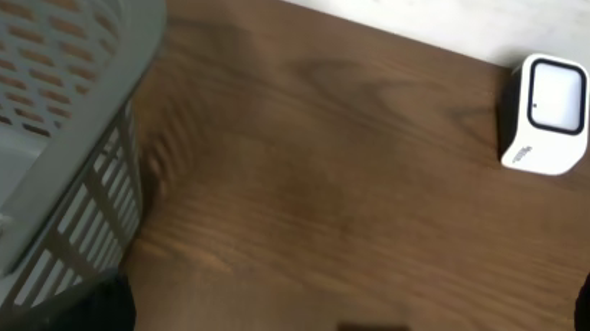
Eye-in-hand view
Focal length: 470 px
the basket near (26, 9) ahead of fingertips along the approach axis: 23.7 centimetres
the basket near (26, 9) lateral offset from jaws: Left 21.4 centimetres
